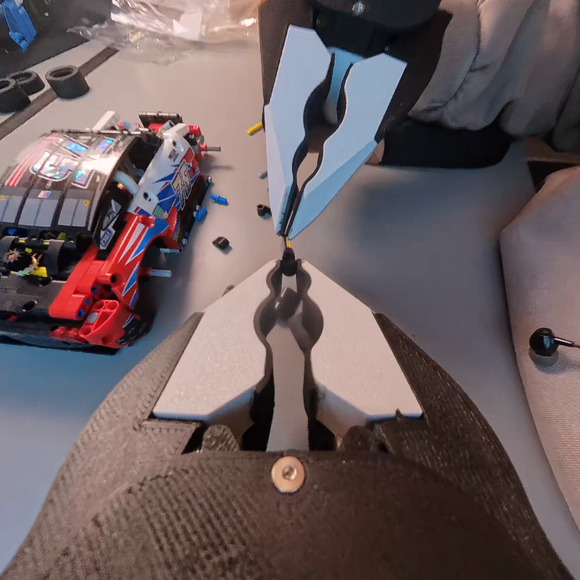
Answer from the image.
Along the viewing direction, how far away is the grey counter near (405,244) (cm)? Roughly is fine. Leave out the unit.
23
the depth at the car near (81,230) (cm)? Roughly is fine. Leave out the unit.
16
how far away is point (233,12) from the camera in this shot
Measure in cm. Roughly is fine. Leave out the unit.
43
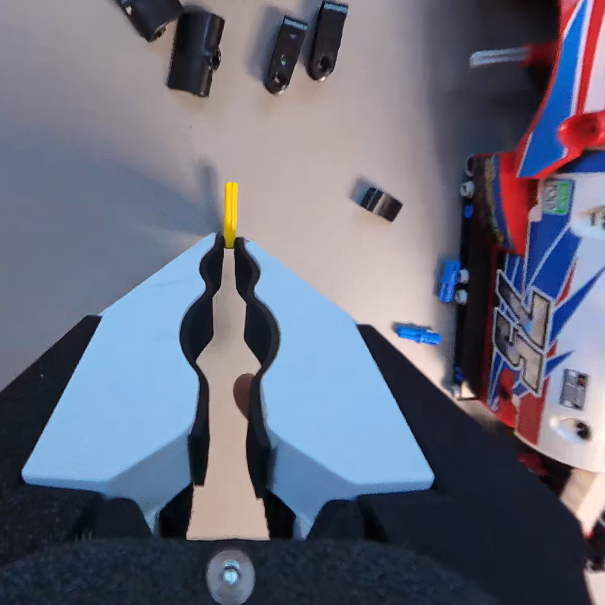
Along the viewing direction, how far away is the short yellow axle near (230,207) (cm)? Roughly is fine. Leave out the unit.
14
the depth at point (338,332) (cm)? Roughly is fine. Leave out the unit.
10
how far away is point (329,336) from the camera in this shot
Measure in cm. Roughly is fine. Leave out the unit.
9
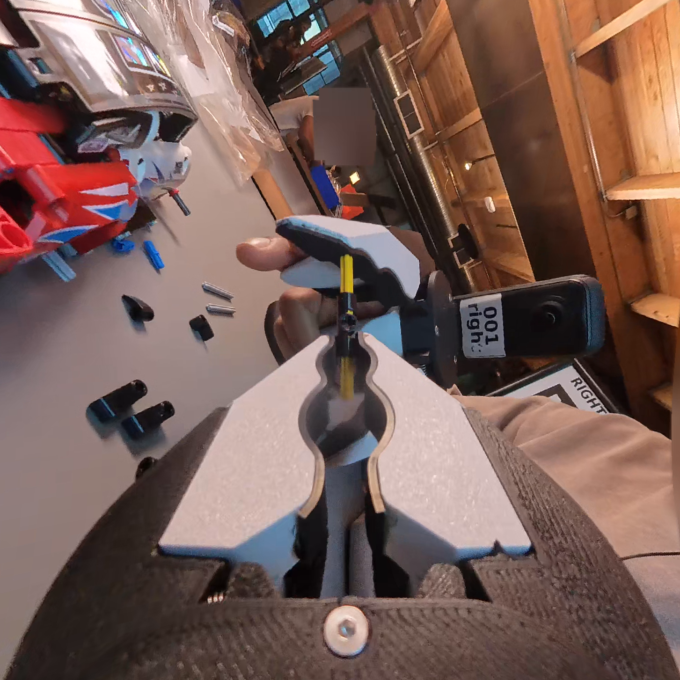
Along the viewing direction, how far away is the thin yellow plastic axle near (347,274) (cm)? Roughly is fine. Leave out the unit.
14
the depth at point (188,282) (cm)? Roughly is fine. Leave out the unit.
26
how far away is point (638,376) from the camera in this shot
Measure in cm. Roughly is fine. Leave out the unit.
423
